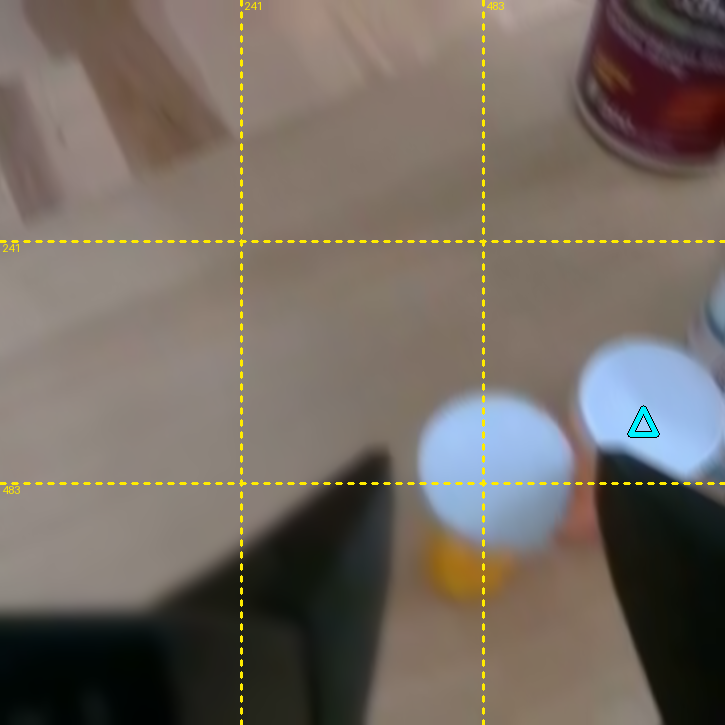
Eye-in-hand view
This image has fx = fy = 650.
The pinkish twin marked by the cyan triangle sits 2.5cm from the gripper's fingertips.
